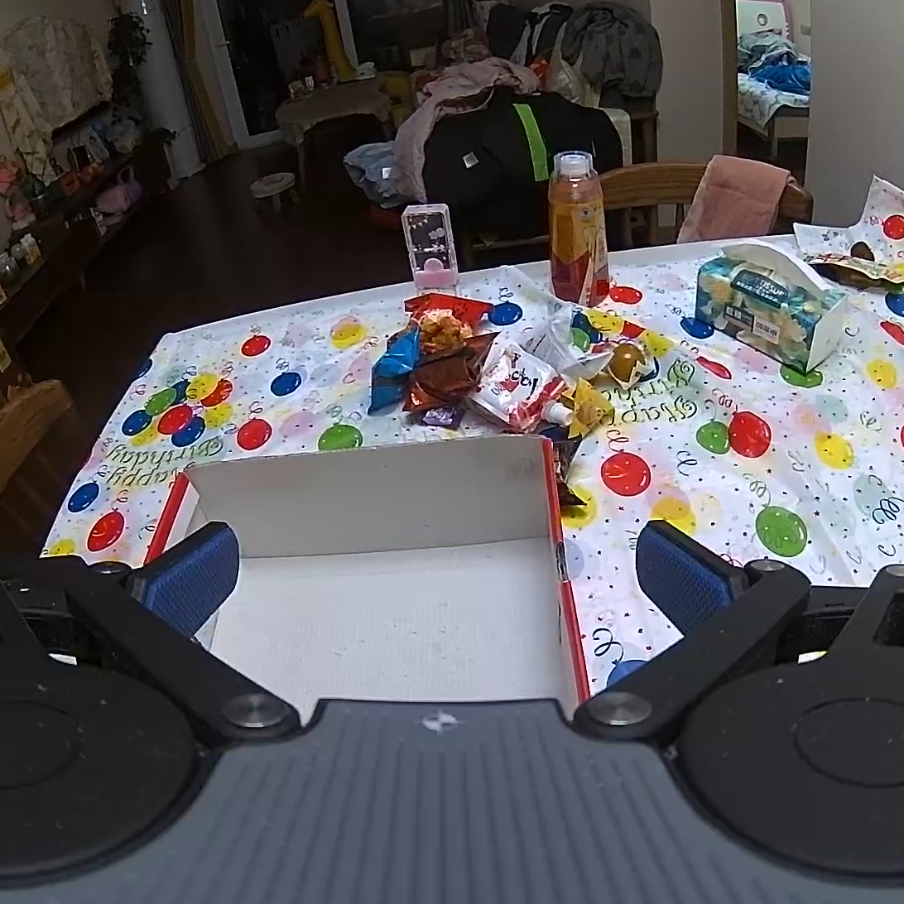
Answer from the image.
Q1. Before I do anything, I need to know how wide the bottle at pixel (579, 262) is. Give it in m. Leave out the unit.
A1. 0.065

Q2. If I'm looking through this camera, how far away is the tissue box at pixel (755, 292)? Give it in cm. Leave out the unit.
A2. 58.5

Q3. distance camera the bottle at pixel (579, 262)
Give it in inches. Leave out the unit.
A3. 27.5

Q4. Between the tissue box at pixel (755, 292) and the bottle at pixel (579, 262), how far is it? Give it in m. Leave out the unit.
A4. 0.207

